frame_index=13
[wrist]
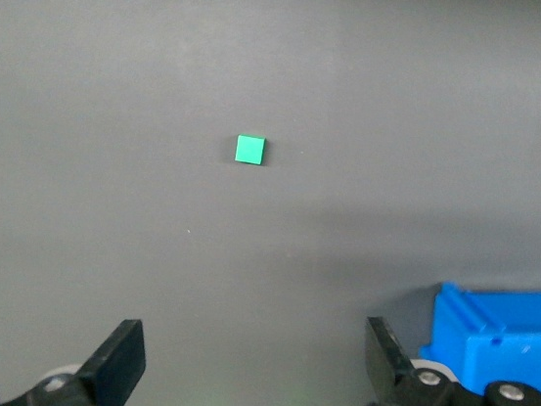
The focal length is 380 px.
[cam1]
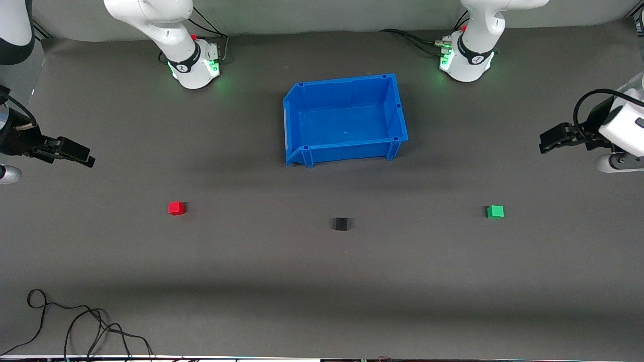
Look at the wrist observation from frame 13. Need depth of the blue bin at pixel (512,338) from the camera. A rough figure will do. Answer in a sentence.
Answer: I'd say 448 mm.
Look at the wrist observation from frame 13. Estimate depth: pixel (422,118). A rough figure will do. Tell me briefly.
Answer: Roughly 534 mm.
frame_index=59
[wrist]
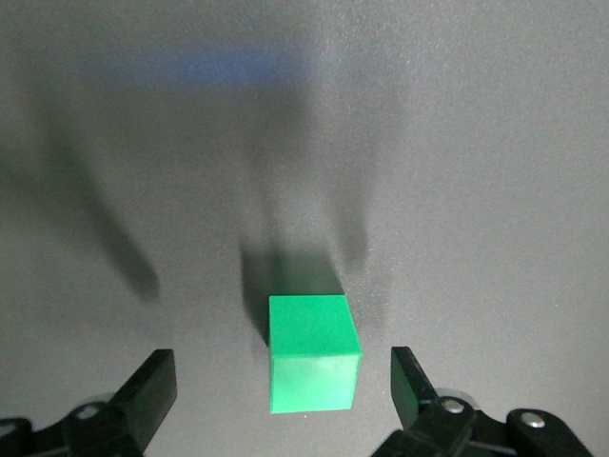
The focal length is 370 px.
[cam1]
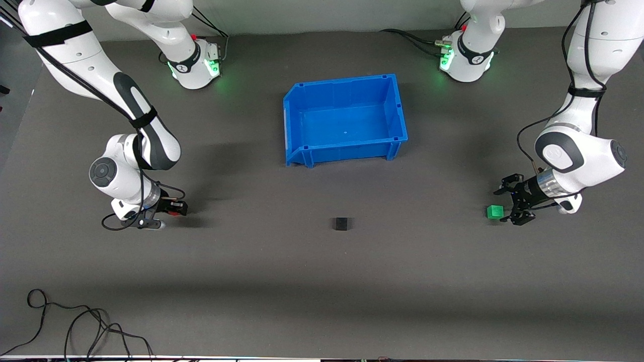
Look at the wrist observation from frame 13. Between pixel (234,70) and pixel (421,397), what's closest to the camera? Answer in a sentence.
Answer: The closer one is pixel (421,397).
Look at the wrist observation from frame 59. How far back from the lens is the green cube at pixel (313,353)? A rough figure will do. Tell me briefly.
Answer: Roughly 139 mm from the viewpoint.
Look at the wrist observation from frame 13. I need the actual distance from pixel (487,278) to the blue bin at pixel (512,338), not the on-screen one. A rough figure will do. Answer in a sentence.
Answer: My estimate is 156 mm.
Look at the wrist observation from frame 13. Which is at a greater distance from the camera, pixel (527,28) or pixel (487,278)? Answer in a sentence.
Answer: Pixel (487,278) sits farther back.
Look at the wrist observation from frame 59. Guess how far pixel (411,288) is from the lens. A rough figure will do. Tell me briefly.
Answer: Estimated at 169 mm.
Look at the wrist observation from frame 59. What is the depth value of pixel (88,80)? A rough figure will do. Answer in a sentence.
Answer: Pixel (88,80) sits about 111 mm away.
